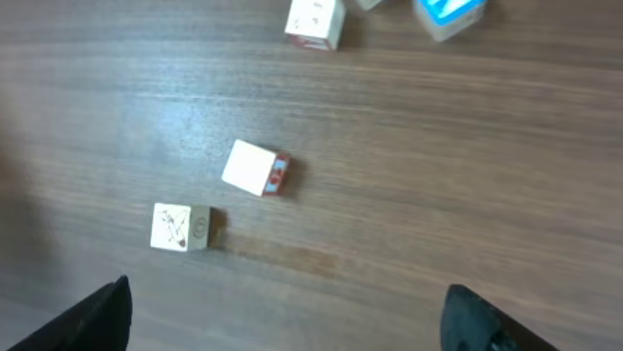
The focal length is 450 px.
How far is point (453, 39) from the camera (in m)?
0.292
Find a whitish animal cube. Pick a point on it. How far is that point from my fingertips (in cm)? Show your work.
Where the fingertips would meet: at (284, 306), depth ≈ 9.5 cm
Whitish animal cube: at (181, 220), depth ≈ 30.2 cm
Forward = object depth - fingertip depth = 30.2 - 9.5 = 20.7 cm
Right of the fingertips ≈ -7.0 cm
Down from the fingertips ≈ 1.8 cm
Total distance = √(forward² + right² + down²) = √(20.7² + (-7.0)² + 1.8²) = 21.9 cm
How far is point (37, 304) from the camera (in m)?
0.366
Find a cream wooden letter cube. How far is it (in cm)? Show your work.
Position in the image: (254, 170)
Opposite edges: (229, 159), (282, 179)
Size in the image = √((282 - 229)² + (179 - 159)²) = 57 px
Physical size ≈ 3.8 cm
Depth = focal length × physical size / size in the image = 450 × 3.8 / 57 = 30.0 cm
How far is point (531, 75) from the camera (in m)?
0.275
